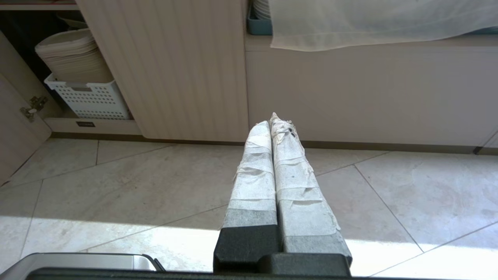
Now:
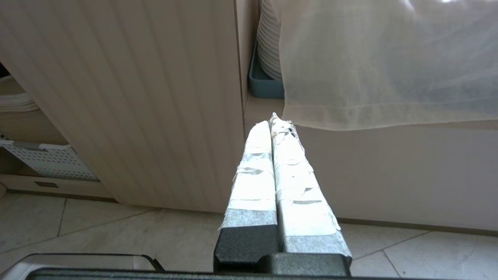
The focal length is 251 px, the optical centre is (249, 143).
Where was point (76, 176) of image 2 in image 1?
[109, 116]
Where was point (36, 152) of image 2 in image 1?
[81, 93]
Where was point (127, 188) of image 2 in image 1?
[152, 121]
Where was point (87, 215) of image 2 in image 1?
[117, 150]
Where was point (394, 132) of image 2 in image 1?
[349, 52]
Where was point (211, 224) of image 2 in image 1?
[218, 152]
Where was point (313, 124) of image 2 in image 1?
[292, 47]
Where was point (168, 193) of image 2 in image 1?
[186, 123]
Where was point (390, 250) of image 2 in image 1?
[359, 164]
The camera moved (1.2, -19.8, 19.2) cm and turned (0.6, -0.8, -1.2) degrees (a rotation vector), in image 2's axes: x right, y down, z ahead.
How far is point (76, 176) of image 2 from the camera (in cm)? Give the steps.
In image 1: (109, 116)
Lens distortion: small
Corrected for the turn = (109, 116) rotated by (-0.6, 0.8, 1.2) degrees = (114, 116)
Shift in y = 116 - 176 = -60 px
Pixels from centre = 116 - 143 = -27 px
Depth = (focal length * move down - pixels from centre * move ahead) / shift = (251 * (-19.8) - (-27) * 19.2) / (-60) = (-4969.8 - (-518.4)) / (-60) = -4451.4 / (-60) = 74.2 cm
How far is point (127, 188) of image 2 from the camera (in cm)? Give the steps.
In image 1: (152, 121)
Lens distortion: small
Corrected for the turn = (152, 121) rotated by (-0.6, 0.8, 1.2) degrees = (157, 122)
Shift in y = 122 - 188 = -66 px
Pixels from centre = 122 - 143 = -21 px
Depth = (focal length * move down - pixels from centre * move ahead) / shift = (251 * (-19.8) - (-21) * 19.2) / (-66) = (-4969.8 - (-403.2)) / (-66) = -4566.6 / (-66) = 69.2 cm
